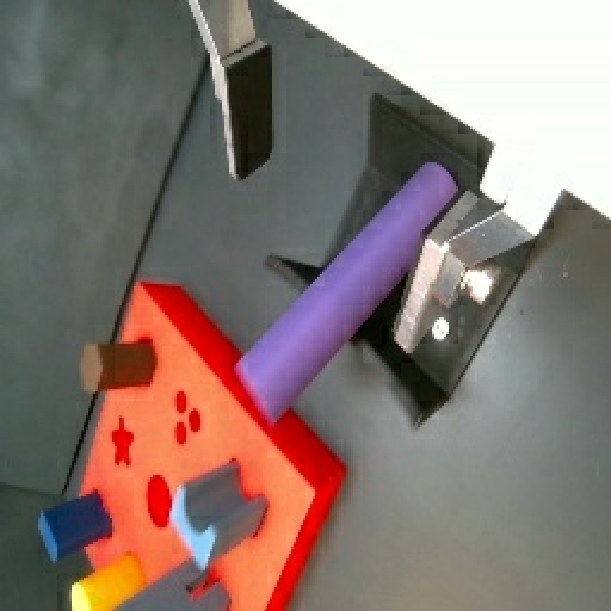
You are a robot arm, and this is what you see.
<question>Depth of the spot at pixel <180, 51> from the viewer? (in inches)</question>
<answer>14.5 inches</answer>
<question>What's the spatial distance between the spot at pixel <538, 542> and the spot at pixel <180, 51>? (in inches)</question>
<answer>16.6 inches</answer>
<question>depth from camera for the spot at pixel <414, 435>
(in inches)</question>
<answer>10.3 inches</answer>
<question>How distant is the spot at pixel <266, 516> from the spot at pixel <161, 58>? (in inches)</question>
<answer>13.2 inches</answer>
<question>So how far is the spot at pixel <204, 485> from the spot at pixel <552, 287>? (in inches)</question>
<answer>9.5 inches</answer>
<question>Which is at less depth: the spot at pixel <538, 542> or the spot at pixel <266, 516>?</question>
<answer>the spot at pixel <538, 542></answer>
